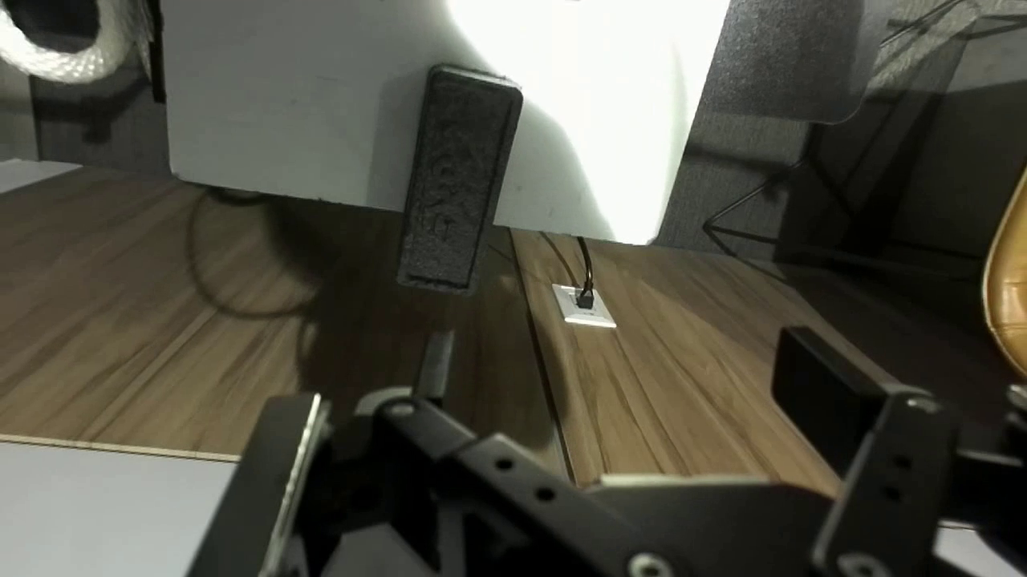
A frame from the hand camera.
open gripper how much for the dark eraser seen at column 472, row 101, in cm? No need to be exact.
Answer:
5 cm
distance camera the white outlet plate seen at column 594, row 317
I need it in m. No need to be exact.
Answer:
0.99 m
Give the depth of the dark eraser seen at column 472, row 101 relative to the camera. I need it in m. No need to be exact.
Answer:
0.32 m
